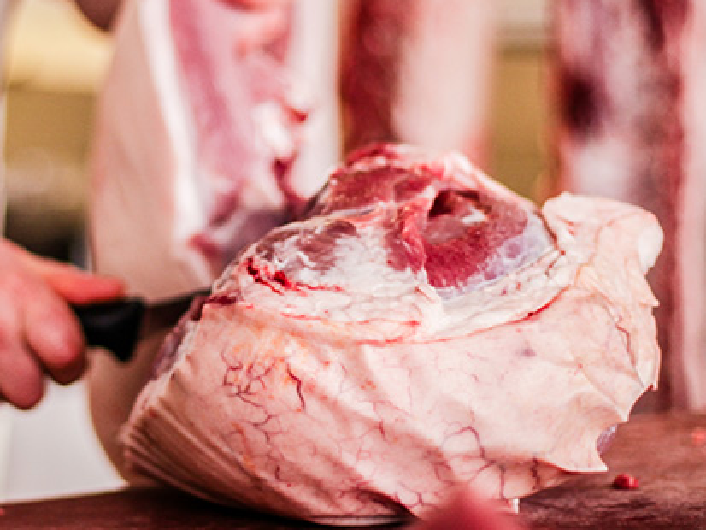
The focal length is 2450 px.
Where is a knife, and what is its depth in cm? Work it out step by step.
Position in the image: (130, 320)
Edge pixels: (82, 330), (207, 291)
Apparent size = √((207 − 82)² + (330 − 291)²) = 131 px
Real size ≈ 6.5 cm
Distance = focal length × real size / apparent size = 2450 × 6.5 / 131 = 121.6 cm
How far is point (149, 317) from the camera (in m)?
1.219
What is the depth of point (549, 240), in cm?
110.2
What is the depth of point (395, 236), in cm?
108.7
